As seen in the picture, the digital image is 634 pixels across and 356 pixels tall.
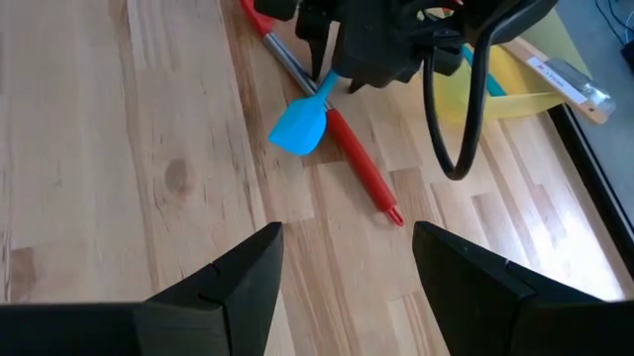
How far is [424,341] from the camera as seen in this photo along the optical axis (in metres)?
0.29

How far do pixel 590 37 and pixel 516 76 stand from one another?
2599mm

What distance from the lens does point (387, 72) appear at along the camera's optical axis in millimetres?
231

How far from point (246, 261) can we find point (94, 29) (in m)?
0.33

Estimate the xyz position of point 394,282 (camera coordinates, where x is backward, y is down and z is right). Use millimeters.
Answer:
(-296, 97, 66)

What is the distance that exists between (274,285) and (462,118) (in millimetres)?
337

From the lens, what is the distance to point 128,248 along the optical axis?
0.24m

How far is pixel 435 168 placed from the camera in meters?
0.35

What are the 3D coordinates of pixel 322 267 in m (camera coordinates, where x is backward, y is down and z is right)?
(-0.281, 0.079, -0.001)

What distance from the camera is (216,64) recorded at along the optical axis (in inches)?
12.44

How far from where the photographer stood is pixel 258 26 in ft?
1.09

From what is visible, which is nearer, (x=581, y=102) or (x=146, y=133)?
(x=146, y=133)

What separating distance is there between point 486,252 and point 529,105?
372mm

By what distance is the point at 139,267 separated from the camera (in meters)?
0.24

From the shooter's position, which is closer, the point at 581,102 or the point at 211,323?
the point at 211,323

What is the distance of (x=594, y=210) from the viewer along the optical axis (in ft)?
1.32

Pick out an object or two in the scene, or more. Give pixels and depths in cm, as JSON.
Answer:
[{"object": "spoon", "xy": [358, 157], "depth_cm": 30.8}, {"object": "spatula", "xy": [296, 126], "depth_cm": 27.7}]

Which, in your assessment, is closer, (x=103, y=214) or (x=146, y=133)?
(x=103, y=214)
